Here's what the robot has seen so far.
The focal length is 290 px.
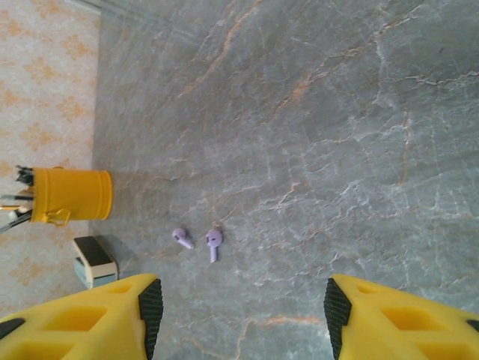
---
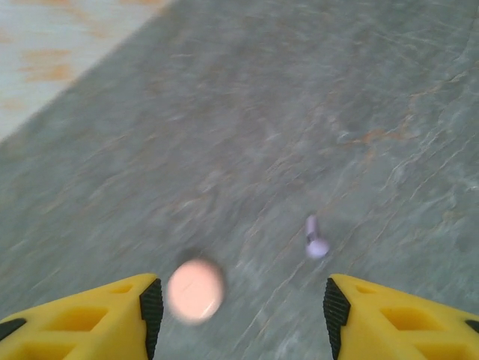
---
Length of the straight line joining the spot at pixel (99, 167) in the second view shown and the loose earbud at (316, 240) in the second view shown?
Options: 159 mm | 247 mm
247 mm
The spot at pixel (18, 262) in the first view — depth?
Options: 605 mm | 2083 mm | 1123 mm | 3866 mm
605 mm
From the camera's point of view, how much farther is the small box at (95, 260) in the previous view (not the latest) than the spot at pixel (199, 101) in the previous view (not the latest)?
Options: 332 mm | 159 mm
159 mm
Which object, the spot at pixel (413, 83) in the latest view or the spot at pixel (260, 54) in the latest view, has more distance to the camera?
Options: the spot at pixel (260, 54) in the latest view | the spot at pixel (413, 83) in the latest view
the spot at pixel (260, 54) in the latest view
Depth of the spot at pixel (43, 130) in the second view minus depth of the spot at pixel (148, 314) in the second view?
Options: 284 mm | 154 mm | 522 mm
284 mm
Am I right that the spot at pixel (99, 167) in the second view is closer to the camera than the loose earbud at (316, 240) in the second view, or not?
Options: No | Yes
No
